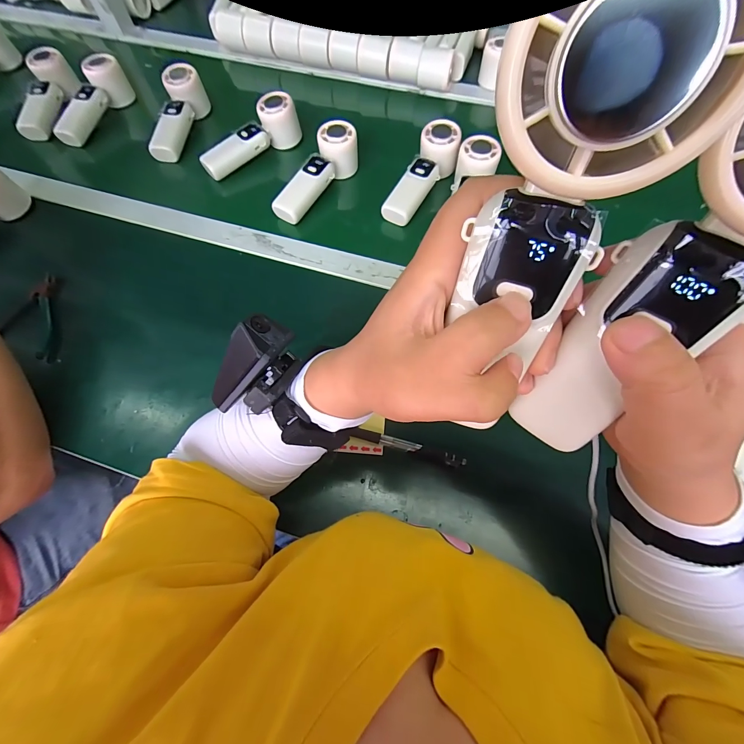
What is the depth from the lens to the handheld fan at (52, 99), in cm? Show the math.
Edge pixels: (55, 48), (41, 141)
Actual span parallel to the image plane ~ 15.9 cm
Apparent span = sqrt((55 - 41)**2 + (141 - 48)**2) = 94 px
Focal length ~ 330 px
Depth = focal length * actual span / apparent span = 330 * 15.9 / 94 = 55.8 cm
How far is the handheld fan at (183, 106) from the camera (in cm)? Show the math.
Edge pixels: (187, 63), (169, 163)
Actual span parallel to the image plane ~ 16.3 cm
Apparent span = sqrt((187 - 169)**2 + (163 - 63)**2) = 102 px
Depth = focal length * actual span / apparent span = 330 * 16.3 / 102 = 52.7 cm
